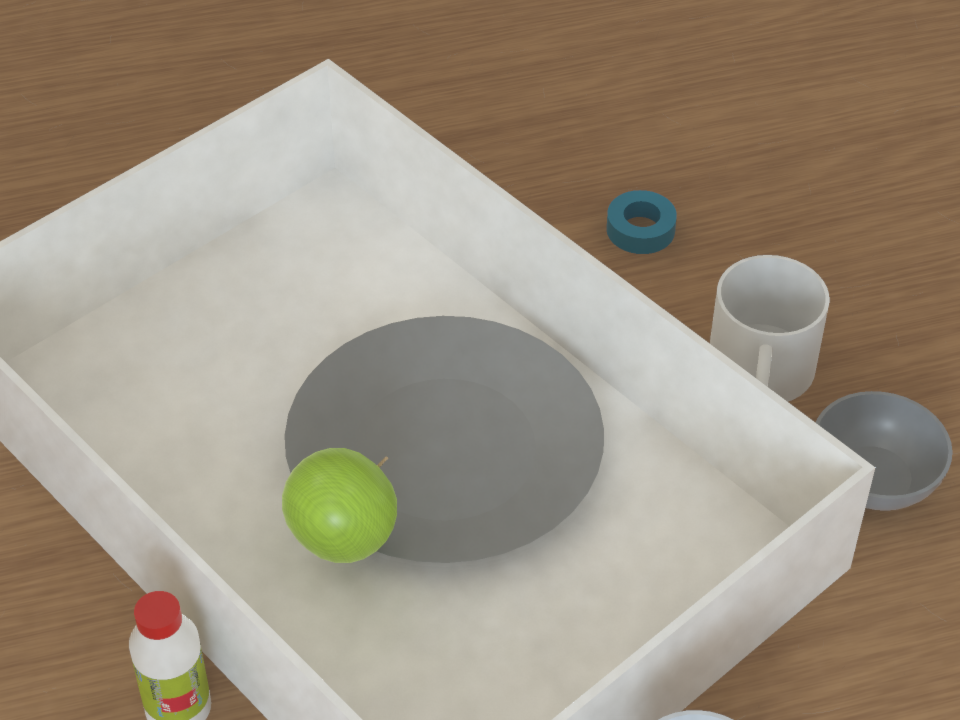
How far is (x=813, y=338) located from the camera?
1487 millimetres

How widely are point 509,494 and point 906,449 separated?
31.2 cm

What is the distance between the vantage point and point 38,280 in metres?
1.525

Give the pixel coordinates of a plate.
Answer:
(457, 431)

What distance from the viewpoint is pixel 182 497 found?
1.462 meters

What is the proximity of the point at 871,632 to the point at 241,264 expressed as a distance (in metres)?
0.611

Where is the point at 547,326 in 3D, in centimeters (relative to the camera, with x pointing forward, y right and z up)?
(156.7, 5.5, 2.7)

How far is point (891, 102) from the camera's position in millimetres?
1773

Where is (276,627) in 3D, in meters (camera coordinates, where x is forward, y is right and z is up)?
(1.383, -0.147, -0.193)

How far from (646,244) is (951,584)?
0.401m

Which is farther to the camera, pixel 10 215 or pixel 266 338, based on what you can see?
pixel 10 215

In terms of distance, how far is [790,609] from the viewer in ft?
4.529

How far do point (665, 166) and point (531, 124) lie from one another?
132mm

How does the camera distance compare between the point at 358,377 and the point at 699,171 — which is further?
the point at 699,171

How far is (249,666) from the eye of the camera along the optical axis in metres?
1.303

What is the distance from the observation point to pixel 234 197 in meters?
1.636

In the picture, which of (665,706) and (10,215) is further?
(10,215)

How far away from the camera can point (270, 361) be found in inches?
61.20
